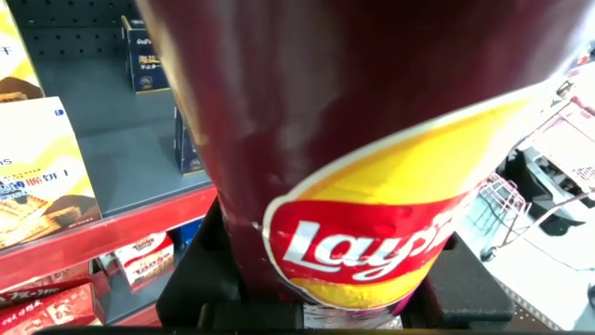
### In terms of depth, which comes first from the camera: the point at (79, 202) or the point at (370, 242)?
the point at (370, 242)

### Does the point at (85, 29) appear closer to the camera than the point at (268, 35) in this picture?
no

### What's the depth of the point at (71, 277) in this frame? No need to be exact. Write numbers in words.
fifty-three centimetres

### What's the range from the camera to the point at (102, 127)? No need to be exact. Write numbers in words.
forty centimetres

